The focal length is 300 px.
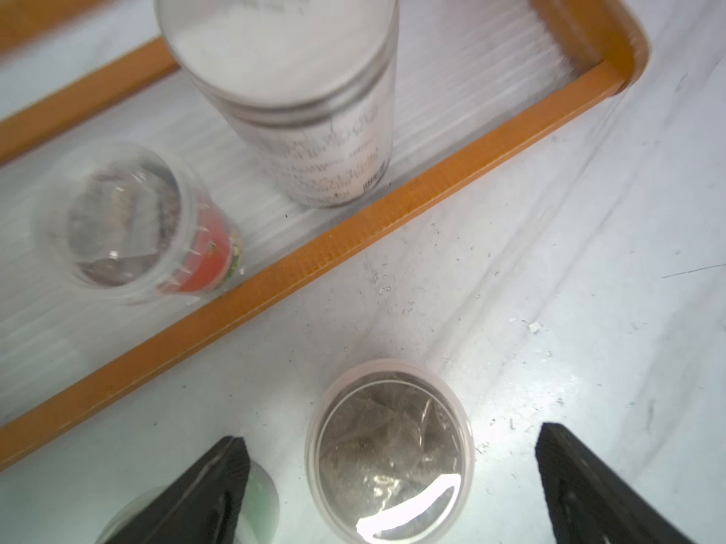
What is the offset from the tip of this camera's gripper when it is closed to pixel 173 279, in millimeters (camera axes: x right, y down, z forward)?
(-84, -47, 39)

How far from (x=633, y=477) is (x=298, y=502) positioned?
0.695 feet

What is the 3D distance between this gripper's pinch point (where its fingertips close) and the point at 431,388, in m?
0.05

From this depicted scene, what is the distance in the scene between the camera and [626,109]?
0.21 meters

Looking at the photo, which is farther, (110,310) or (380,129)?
(110,310)

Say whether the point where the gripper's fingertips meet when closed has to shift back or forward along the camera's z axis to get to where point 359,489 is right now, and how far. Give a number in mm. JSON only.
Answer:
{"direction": "forward", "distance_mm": 41}

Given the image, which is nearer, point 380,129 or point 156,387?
point 380,129

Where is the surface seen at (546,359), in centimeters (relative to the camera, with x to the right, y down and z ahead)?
(12.0, 5.3, 19.6)

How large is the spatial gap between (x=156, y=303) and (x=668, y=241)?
13.53 inches

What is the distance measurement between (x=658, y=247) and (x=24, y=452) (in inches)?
16.18

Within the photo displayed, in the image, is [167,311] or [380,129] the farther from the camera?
[167,311]

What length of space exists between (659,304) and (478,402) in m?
0.14

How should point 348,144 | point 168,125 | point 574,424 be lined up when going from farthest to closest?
point 168,125
point 574,424
point 348,144

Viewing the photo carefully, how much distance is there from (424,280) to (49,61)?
297mm

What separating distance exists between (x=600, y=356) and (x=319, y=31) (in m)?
0.23

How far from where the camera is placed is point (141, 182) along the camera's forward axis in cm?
13.8

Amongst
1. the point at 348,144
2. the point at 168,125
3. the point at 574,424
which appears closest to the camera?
the point at 348,144

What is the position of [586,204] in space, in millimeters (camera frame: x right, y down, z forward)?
(153, -43, 204)

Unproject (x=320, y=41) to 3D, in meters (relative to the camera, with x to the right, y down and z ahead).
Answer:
(-0.014, -0.070, 0.099)

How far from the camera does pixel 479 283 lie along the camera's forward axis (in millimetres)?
201

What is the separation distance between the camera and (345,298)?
0.664 ft

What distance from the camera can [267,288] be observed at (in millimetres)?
185

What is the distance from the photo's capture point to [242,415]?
0.648 feet

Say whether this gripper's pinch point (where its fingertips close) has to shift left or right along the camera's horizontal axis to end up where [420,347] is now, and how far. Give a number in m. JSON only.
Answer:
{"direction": "right", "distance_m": 0.035}

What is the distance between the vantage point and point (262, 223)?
20.7 cm

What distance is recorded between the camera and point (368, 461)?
0.14 meters

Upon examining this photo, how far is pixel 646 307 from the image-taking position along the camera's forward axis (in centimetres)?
19.7
